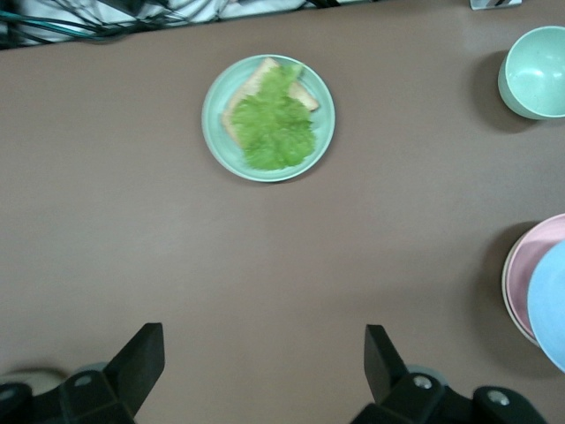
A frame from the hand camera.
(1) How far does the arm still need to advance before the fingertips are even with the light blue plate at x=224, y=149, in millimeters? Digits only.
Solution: 367
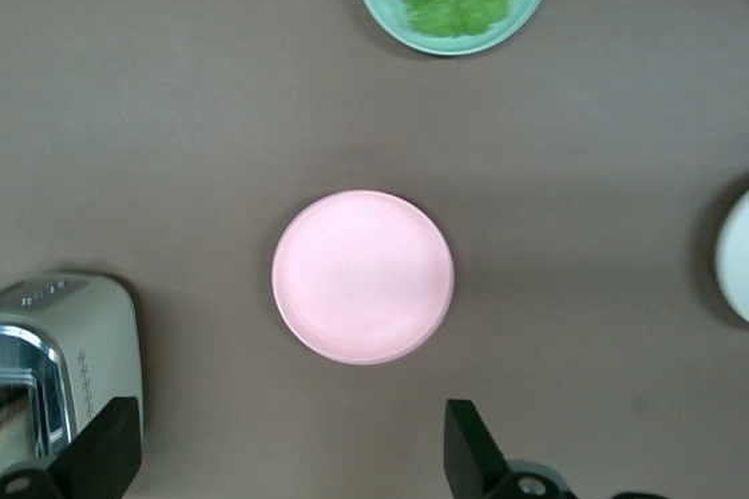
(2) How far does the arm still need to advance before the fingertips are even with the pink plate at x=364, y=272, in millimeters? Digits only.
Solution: 427
